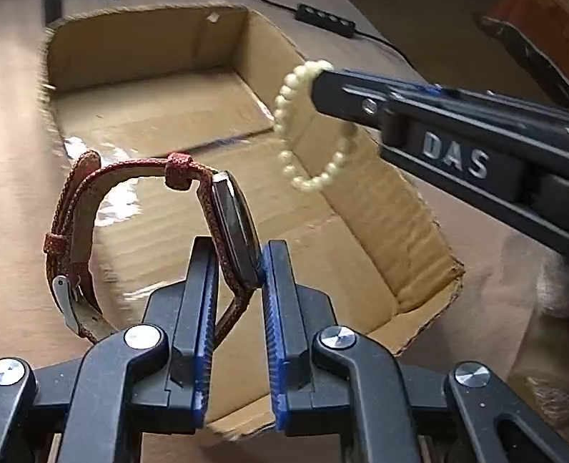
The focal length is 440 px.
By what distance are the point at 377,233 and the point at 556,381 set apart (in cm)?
18.4

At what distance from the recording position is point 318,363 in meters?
0.081

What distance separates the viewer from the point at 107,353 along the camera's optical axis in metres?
0.074

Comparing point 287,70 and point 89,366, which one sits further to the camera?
point 287,70

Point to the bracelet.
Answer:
(311,126)

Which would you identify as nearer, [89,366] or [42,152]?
[89,366]

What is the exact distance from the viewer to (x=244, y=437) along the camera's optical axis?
0.511ft

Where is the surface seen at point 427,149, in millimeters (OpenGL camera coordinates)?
(33, 17, -95)

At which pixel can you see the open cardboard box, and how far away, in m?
[422,233], 0.259 m

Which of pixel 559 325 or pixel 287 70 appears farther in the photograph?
pixel 287 70

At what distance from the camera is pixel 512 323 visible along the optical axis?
0.319 metres

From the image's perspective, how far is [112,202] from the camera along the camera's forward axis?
252 millimetres

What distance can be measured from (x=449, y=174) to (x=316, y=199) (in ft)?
0.720

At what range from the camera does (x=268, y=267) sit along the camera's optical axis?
107 mm

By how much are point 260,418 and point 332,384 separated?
0.121 meters

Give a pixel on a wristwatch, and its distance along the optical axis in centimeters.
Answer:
[157, 233], 25.3 centimeters

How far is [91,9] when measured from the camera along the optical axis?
344 mm

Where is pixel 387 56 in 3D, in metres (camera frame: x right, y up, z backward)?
(0.120, 0.191, -0.457)

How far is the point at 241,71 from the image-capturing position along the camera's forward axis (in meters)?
0.342

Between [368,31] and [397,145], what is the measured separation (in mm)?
447
